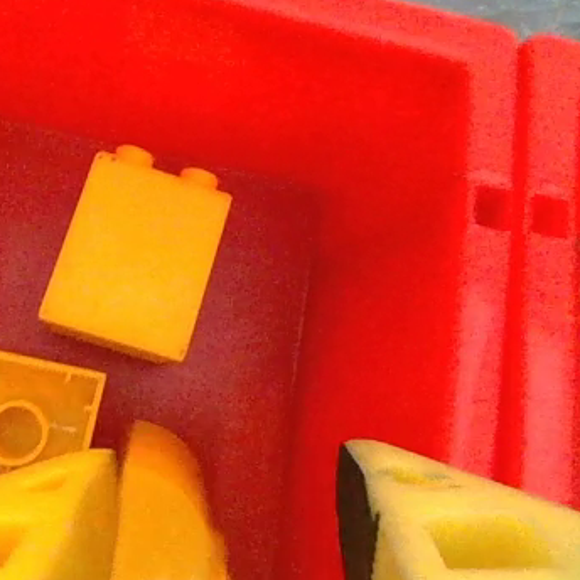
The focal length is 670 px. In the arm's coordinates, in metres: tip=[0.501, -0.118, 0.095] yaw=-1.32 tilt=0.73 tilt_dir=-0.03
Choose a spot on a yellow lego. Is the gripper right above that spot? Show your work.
Yellow lego: at (125, 290)
Going straight down, the gripper lands at: (174, 452)
Error right in the image ≈ -0.011 m
Error up in the image ≈ 0.033 m
Image right, in the arm's axes = (cos(yaw), sin(yaw)) = (cos(-1.32), sin(-1.32)) = (0.248, -0.969)
Image up, in the arm's axes = (-sin(yaw), cos(yaw)) = (0.969, 0.248)
Move = error right * image right + error up * image up = -0.011 * (0.248, -0.969) + 0.033 * (0.969, 0.248) = (0.029, 0.019) m
Goal = tip + move = (0.501, -0.118) + (0.029, 0.019) = (0.530, -0.099) m
Distance to move = sqrt(0.029^2 + 0.019^2) = 0.035 m
Lined up (within 0.02 m)? 0.035 >= 0.02, so no
